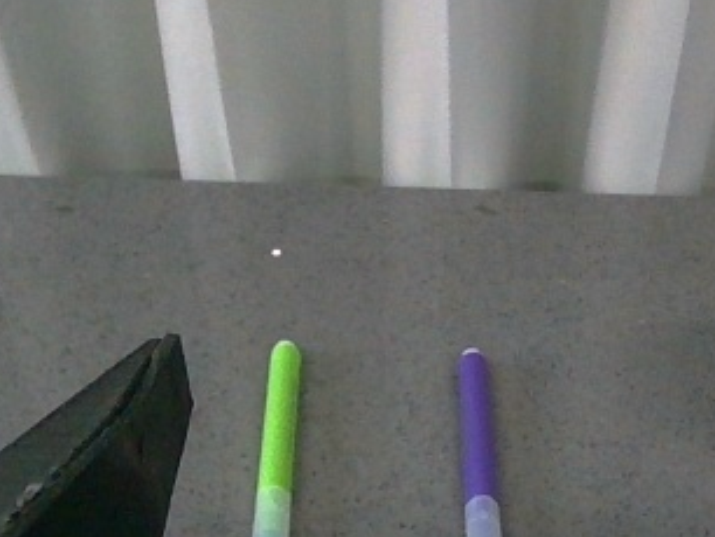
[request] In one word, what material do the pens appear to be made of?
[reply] Plastic
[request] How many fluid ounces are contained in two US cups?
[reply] 16 fluid ounces
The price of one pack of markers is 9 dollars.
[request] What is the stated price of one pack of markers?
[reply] 9 dollars
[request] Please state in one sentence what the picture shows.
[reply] The picture shows a green marker and a purple marker lying on a speckled grey surface, with a dark gripper part at the left edge.
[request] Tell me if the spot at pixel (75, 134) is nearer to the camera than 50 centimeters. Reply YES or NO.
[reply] NO
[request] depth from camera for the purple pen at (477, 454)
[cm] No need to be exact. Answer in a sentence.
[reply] Its depth is about 45 centimeters.
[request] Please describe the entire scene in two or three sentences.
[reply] Two slender markers, one bright green and one purple, lie roughly parallel on a grey, speckled surface. A dark, angular object, probably part of the gripper, enters from the lower left, and a small white spot is visible on the surface. Pale, vertically folded or ridged material spans the background.
